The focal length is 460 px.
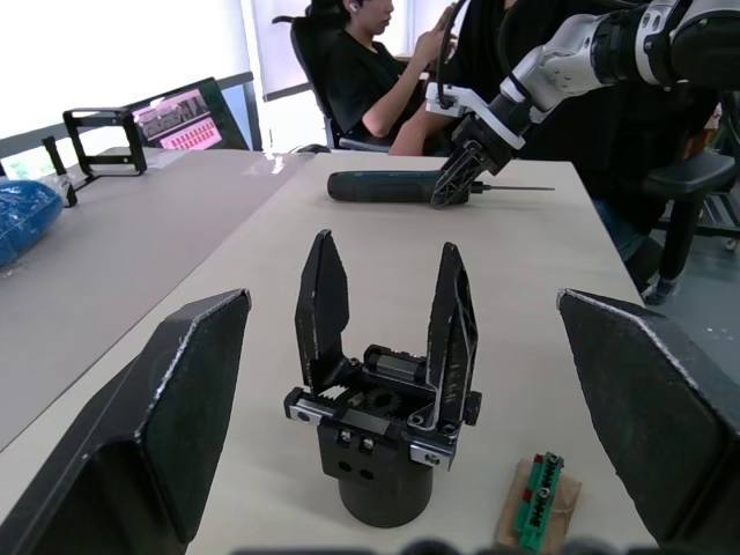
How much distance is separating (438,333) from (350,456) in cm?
6.4

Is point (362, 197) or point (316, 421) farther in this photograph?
point (362, 197)

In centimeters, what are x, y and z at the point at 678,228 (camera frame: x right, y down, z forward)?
(58.5, -9.1, 86.3)

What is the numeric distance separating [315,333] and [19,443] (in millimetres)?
210

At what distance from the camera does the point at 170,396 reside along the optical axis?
64mm

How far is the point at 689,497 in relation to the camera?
2.48 inches

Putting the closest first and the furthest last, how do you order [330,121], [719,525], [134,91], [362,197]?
1. [719,525]
2. [362,197]
3. [134,91]
4. [330,121]

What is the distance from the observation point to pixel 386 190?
54.7 cm

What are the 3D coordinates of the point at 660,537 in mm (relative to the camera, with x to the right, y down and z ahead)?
(44, 39, 68)

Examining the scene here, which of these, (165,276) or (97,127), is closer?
(165,276)

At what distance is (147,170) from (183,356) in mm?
732

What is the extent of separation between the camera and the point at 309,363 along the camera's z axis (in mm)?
189

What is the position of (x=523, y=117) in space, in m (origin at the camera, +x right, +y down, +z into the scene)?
(0.158, -0.165, 0.473)

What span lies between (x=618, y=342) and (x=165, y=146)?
1022 mm

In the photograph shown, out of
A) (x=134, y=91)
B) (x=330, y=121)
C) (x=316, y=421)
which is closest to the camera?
(x=316, y=421)

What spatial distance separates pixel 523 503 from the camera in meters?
0.208

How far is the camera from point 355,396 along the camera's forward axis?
21.0 centimetres

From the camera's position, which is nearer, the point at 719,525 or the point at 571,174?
the point at 719,525

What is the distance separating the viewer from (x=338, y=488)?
230 mm

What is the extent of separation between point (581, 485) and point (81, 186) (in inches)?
27.92

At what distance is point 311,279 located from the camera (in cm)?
17.2

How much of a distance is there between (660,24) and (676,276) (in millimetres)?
721

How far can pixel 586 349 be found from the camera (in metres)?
0.088
